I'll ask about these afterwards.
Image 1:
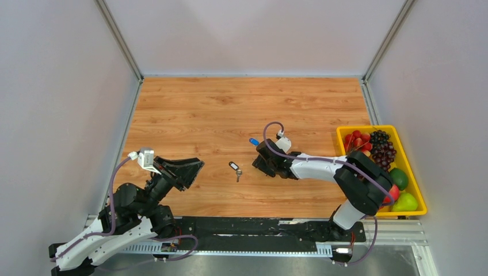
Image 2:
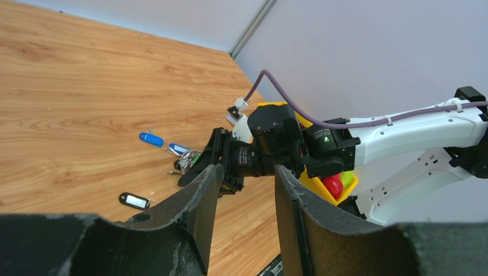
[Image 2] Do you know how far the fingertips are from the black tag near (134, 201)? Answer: The gap is 312mm.
